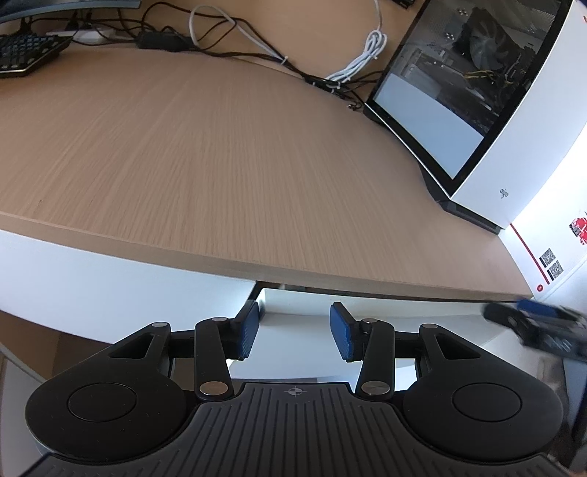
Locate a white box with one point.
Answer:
(550,257)

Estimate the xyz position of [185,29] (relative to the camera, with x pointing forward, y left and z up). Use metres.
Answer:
(0.420, 0.246, 0.474)

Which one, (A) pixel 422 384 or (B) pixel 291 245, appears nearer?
(A) pixel 422 384

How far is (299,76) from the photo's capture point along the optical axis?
561 mm

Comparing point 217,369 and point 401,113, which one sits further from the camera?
point 401,113

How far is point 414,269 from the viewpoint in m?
0.216

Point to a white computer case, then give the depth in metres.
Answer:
(514, 147), 0.278 metres

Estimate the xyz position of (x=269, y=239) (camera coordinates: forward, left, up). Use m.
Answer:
(0.172, 0.018, 0.004)

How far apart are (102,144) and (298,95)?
0.363 m

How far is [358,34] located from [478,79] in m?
0.336

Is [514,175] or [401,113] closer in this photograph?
[514,175]

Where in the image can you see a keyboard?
(26, 51)

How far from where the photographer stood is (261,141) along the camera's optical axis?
255mm

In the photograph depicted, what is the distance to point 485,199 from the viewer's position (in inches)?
13.63

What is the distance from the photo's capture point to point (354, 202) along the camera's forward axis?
0.811 ft

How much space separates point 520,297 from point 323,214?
336 millimetres

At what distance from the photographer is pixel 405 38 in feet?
1.476

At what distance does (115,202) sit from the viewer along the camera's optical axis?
0.137m

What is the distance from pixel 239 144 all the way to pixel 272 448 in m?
0.239

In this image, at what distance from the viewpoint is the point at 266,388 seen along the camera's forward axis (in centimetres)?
6.1
